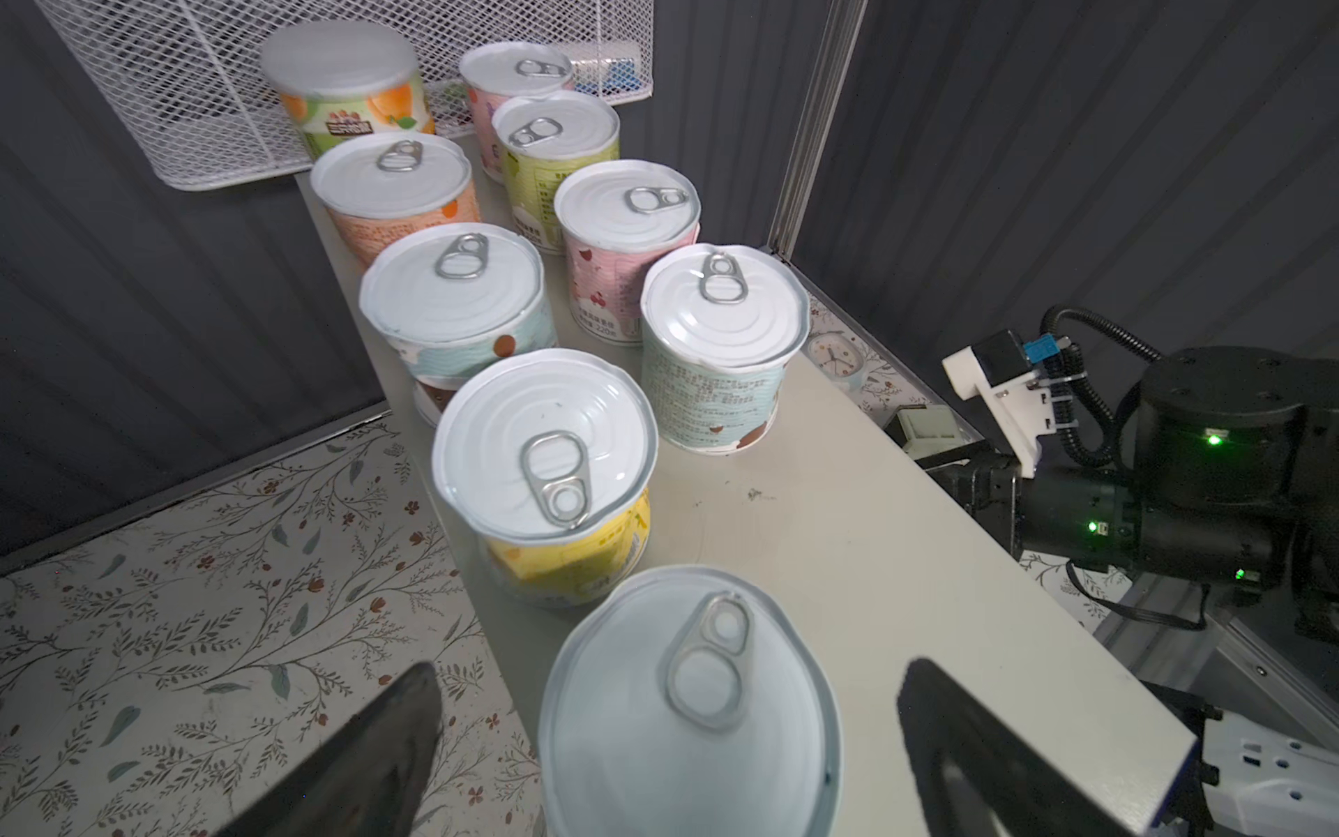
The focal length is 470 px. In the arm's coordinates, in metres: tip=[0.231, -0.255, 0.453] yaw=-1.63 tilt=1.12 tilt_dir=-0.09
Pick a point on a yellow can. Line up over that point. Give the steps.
Yellow can: pixel (542, 448)
Going straight down, the gripper lands at: (658, 714)
Gap right in the picture ≈ -0.039 m
Gap up in the picture ≈ 0.074 m
Picture right, in the arm's axes = (cos(yaw), sin(yaw)) = (cos(-1.63), sin(-1.63)) = (-0.059, -0.998)
Picture up, in the arm's axes = (-sin(yaw), cos(yaw)) = (0.998, -0.059)
Move = gap right × picture right + gap up × picture up = -0.039 × (-0.059, -0.998) + 0.074 × (0.998, -0.059) = (0.076, 0.035) m
Target = tip + move = (0.231, -0.255) + (0.076, 0.035) = (0.307, -0.220) m
Length of the move = √(0.076² + 0.035²) = 0.084 m
Lined up before moving (within 0.02 m)? 0.084 ≥ 0.02, so no
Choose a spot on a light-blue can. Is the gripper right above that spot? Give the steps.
Light-blue can: pixel (689, 724)
Going straight down, the gripper lands at: (658, 714)
Gap right in the picture ≈ 0.008 m
Gap up in the picture ≈ -0.002 m
Picture right, in the arm's axes = (cos(yaw), sin(yaw)) = (cos(-1.63), sin(-1.63)) = (-0.059, -0.998)
Picture up, in the arm's axes = (-sin(yaw), cos(yaw)) = (0.998, -0.059)
Move = gap right × picture right + gap up × picture up = 0.008 × (-0.059, -0.998) + (-0.002) × (0.998, -0.059) = (-0.002, -0.008) m
Target = tip + move = (0.231, -0.255) + (-0.002, -0.008) = (0.229, -0.263) m
Length of the move = √((-0.002)² + (-0.008)²) = 0.008 m
Lined up (within 0.02 m)? 0.008 < 0.02, so yes
